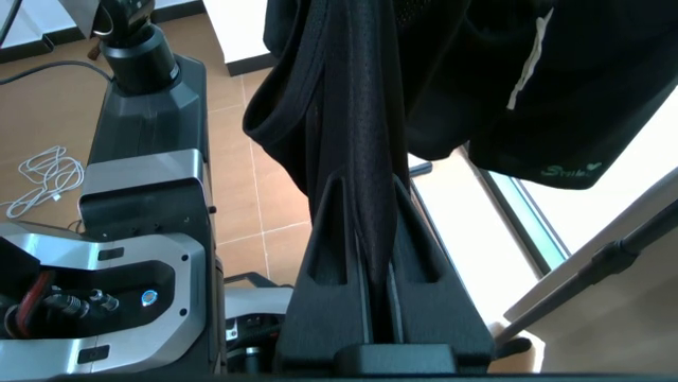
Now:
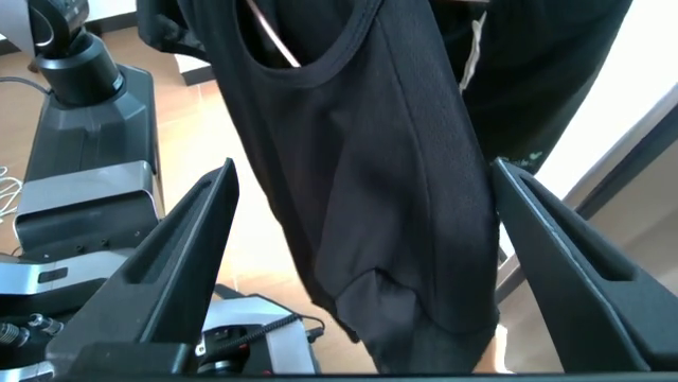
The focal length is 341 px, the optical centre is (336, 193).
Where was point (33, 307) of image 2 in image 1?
[93, 282]
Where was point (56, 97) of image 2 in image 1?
[118, 84]
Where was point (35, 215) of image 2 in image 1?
[97, 196]
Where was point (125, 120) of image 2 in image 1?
[179, 109]
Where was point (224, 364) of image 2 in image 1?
[254, 350]
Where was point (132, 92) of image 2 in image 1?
[187, 82]
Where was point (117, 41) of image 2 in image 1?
[168, 31]
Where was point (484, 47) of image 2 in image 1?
[547, 46]
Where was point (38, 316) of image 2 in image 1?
[98, 292]
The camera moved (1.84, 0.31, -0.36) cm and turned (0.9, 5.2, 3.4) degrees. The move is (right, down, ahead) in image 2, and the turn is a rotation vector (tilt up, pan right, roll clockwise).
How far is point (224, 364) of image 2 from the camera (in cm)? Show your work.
Match in image 1: (254, 350)
Lens distortion: small
Corrected for the turn = (254, 350) rotated by (-0.9, -5.2, -3.4) degrees = (230, 366)
Parallax in x = 230 - 224 = 6 px, too small to triangulate
Estimated depth: about 87.5 cm
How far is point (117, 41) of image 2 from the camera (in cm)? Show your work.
Match in image 1: (168, 31)
Lens distortion: small
Corrected for the turn = (168, 31) rotated by (-0.9, -5.2, -3.4) degrees = (119, 41)
Parallax in x = 119 - 117 = 2 px, too small to triangulate
Estimated depth: about 208.2 cm
